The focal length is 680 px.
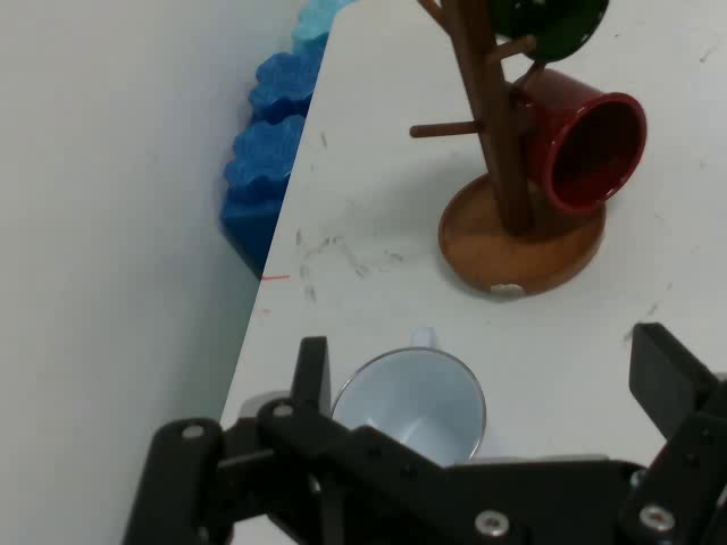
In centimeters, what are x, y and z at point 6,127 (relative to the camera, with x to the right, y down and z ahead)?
(-31.0, -12.5, 60.1)

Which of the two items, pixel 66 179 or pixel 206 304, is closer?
pixel 66 179

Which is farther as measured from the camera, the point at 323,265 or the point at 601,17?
the point at 323,265

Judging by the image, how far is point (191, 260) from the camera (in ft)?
2.770

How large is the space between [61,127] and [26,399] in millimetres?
257

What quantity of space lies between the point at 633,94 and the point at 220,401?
0.595 metres

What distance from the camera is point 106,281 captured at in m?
0.704

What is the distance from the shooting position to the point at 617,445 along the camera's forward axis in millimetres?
488

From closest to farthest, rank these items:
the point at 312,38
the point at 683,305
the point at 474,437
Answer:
the point at 474,437 < the point at 683,305 < the point at 312,38

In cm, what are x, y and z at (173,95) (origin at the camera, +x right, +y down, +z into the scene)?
(-23.4, -21.6, 84.8)

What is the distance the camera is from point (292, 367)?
2.026ft

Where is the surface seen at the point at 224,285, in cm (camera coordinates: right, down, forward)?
(-18.5, 1.9, 91.1)

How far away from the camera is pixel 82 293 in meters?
0.672

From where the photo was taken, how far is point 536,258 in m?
0.589

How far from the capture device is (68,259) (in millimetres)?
660

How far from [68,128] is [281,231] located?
228 millimetres

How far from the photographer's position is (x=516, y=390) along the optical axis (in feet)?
1.753

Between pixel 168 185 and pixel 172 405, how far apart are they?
0.844ft

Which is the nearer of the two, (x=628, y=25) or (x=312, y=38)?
(x=628, y=25)

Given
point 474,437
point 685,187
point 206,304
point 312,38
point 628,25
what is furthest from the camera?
point 312,38

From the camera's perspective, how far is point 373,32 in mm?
918

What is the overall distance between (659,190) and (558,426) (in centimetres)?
23.7

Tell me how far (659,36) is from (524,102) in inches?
12.04
